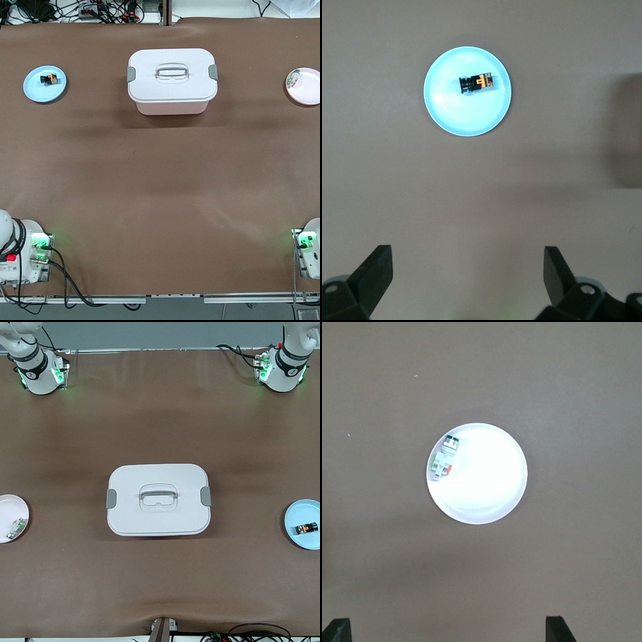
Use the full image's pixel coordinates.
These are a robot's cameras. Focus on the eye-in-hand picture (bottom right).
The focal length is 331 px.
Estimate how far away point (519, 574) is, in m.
0.638
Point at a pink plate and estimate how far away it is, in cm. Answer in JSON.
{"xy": [489, 486], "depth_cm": 61.5}
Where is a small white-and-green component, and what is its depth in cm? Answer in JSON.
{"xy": [445, 456], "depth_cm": 58.3}
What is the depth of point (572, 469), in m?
0.610
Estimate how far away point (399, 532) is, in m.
0.637
